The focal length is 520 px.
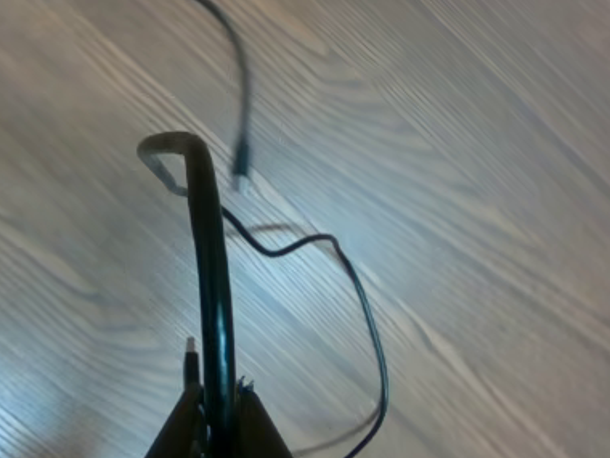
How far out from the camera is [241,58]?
43.9cm

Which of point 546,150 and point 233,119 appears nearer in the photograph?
point 233,119

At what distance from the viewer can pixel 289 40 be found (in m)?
0.450

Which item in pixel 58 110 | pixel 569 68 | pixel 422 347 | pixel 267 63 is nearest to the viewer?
pixel 58 110

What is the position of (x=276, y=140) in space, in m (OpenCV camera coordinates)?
(-0.026, -0.075, 0.447)

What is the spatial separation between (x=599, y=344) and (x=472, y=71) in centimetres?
27.9

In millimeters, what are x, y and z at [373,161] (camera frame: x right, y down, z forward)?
(57, -59, 469)

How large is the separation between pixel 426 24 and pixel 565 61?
13.9 centimetres

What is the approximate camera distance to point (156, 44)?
421mm

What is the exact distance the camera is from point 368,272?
0.468 m

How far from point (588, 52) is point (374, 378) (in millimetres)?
360

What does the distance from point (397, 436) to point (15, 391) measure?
32.9 centimetres

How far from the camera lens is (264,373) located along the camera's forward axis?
445mm

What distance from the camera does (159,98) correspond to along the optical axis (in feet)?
1.383

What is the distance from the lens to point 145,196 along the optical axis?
41.9cm

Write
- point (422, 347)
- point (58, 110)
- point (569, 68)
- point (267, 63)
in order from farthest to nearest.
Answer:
point (569, 68)
point (422, 347)
point (267, 63)
point (58, 110)

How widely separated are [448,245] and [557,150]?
13.8cm

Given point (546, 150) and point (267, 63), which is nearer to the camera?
point (267, 63)

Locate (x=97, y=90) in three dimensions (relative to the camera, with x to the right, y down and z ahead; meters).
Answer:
(-0.171, -0.114, 0.408)

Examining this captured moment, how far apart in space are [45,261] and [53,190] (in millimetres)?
58

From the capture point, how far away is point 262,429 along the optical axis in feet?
0.245

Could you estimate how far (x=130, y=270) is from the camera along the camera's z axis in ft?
1.366

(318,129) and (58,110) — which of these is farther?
(318,129)
